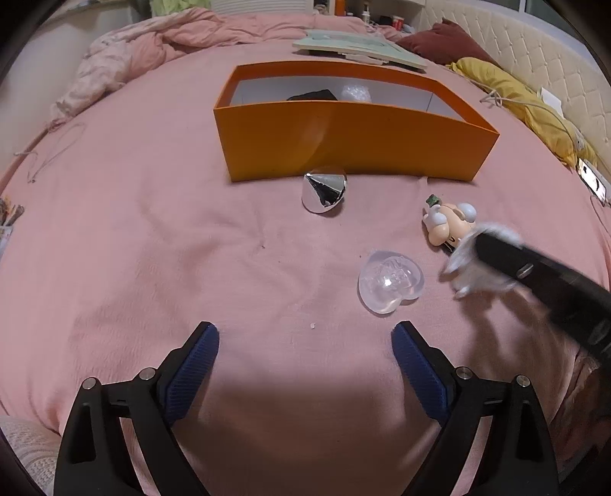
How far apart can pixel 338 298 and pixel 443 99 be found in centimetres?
26.8

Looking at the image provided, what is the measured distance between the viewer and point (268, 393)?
9.7 cm

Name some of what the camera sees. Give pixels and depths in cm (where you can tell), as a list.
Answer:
- green board (359, 48)
- rumpled pink quilt (153, 50)
- yellow cloth (536, 119)
- maroon pillow (443, 42)
- orange box (355, 145): 15.4 cm
- wad (470, 267): 10.7 cm

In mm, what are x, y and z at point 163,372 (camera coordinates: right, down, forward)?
(-53, 42, 69)

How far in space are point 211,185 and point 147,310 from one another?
10.5cm

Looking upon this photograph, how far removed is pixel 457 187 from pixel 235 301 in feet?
0.690

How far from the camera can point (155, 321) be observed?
0.362 feet

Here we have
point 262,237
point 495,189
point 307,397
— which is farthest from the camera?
point 495,189

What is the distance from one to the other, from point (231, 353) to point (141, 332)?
5.7 cm

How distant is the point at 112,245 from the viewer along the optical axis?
137mm

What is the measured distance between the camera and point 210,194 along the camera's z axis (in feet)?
0.535

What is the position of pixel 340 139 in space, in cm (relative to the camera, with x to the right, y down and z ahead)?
(2.5, -8.4, 14.9)

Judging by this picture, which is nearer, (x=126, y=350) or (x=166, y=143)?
(x=126, y=350)

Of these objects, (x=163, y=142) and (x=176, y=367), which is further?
(x=163, y=142)

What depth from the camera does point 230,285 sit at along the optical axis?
0.414ft

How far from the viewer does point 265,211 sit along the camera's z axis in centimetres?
15.6

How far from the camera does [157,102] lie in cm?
29.3

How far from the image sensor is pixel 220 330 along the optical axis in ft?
0.369
